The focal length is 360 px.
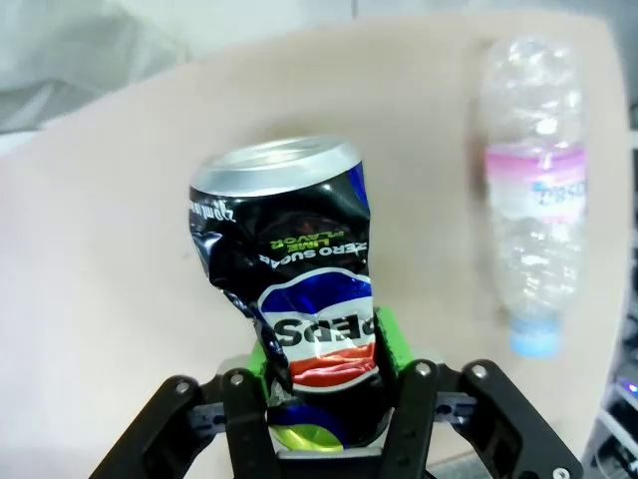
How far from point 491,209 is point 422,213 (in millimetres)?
38

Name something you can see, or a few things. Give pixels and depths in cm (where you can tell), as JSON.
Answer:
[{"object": "dented black-and-silver can", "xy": [284, 289], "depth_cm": 10.1}, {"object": "clear plastic bottle", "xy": [533, 210]}]

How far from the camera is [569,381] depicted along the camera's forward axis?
0.243m

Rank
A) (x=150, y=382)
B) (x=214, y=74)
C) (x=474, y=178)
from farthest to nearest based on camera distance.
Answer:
(x=150, y=382)
(x=474, y=178)
(x=214, y=74)

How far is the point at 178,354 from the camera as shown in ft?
0.684

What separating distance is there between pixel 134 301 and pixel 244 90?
0.135m

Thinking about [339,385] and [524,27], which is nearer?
[339,385]

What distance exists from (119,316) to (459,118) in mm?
228

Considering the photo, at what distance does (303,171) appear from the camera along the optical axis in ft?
0.303

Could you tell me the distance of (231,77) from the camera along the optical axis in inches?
6.47

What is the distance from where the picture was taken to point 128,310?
0.650 feet

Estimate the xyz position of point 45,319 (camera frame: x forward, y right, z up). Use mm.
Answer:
(196, -187, -50)

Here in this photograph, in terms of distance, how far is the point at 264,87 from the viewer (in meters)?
0.167

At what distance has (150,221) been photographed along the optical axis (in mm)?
183

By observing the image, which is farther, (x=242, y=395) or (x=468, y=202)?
(x=468, y=202)

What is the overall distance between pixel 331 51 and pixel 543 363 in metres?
0.259

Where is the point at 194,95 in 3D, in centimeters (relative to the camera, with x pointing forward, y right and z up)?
(16.5, -6.2, 7.6)

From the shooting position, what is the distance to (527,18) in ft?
0.535
